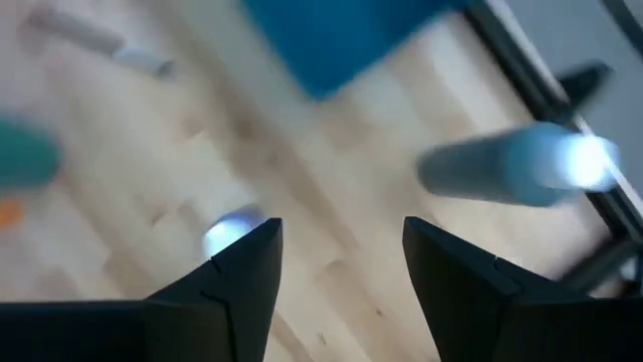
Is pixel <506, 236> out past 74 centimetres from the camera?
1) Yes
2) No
2
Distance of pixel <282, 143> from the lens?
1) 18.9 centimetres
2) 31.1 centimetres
2
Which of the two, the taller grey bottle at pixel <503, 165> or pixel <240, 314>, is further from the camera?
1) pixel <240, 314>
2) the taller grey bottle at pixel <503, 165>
2
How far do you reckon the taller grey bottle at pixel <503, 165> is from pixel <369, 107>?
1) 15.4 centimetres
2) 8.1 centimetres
1
